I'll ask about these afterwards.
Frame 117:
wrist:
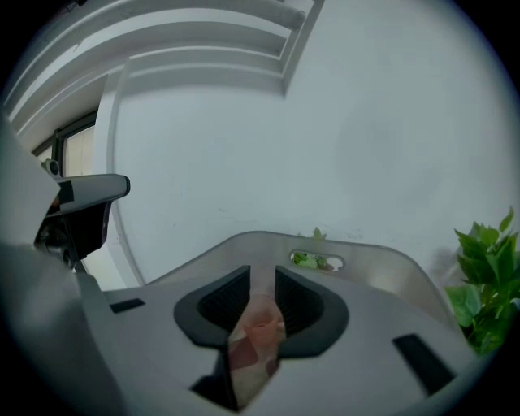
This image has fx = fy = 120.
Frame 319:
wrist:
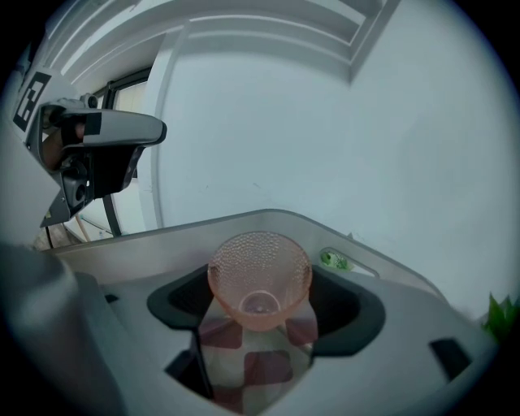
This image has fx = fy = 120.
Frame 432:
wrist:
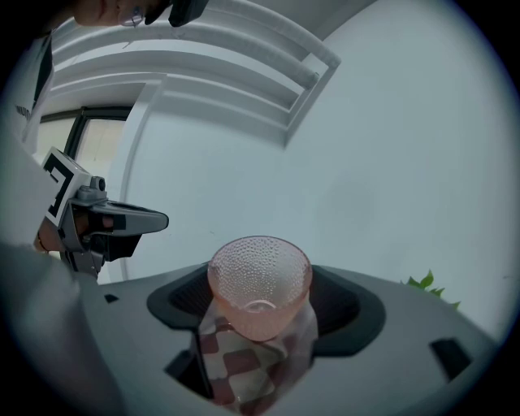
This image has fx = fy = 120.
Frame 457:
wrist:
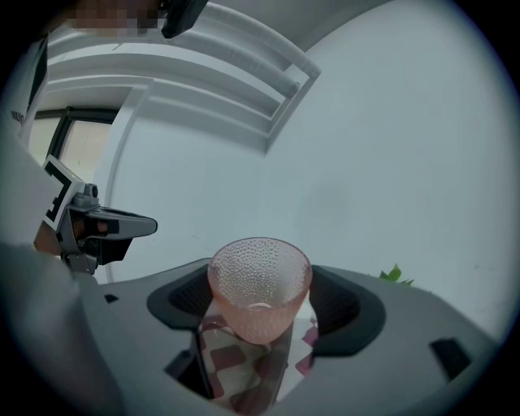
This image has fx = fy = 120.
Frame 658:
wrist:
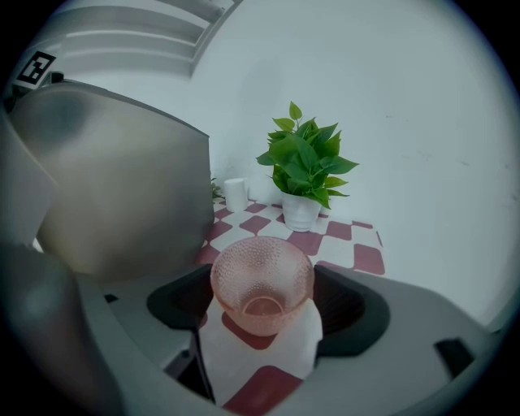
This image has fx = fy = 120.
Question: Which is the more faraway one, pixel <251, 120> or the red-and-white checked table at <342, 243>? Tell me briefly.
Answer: That's pixel <251, 120>.

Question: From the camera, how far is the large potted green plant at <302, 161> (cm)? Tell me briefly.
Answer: That's 22.0 cm.

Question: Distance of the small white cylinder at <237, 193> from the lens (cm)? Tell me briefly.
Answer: 39.8 cm from the camera.

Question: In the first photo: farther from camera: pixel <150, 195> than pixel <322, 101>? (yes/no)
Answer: Yes.

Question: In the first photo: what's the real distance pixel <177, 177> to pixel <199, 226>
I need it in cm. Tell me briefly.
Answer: It's about 24.2 cm.

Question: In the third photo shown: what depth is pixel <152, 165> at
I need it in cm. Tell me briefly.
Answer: Looks like 50.8 cm.

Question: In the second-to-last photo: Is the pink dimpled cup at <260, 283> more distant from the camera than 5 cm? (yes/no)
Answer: Yes.

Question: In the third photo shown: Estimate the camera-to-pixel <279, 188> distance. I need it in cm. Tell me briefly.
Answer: Depth: 81.5 cm.

